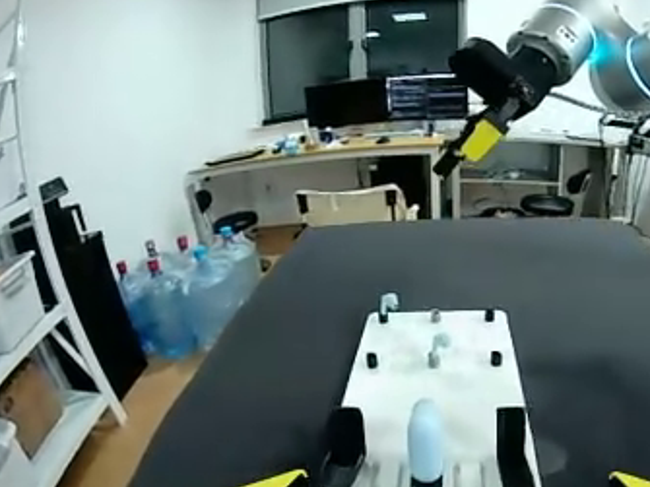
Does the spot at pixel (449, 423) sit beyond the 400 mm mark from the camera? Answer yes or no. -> no
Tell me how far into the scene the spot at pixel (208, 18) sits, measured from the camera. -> The camera is 2785 mm from the spot at pixel (208, 18).
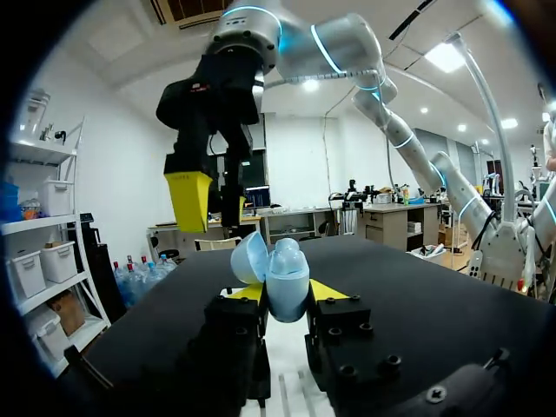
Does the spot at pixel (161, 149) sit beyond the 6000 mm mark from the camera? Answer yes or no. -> no
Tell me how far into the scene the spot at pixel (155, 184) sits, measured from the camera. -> The camera is 2388 mm from the spot at pixel (155, 184).
